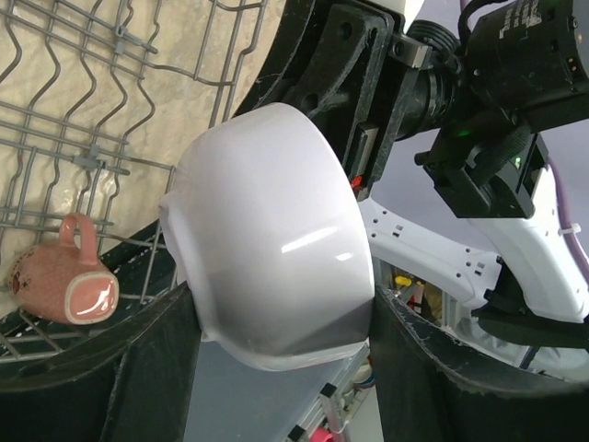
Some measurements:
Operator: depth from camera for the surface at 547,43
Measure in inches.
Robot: 7.4 inches
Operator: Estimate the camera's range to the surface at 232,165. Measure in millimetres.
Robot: 129 millimetres
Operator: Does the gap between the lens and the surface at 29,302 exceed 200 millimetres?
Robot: Yes
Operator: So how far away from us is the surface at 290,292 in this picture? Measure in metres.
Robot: 0.125 metres
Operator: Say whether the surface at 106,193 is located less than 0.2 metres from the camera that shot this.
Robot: No
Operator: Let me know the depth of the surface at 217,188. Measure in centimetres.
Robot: 12.9 centimetres
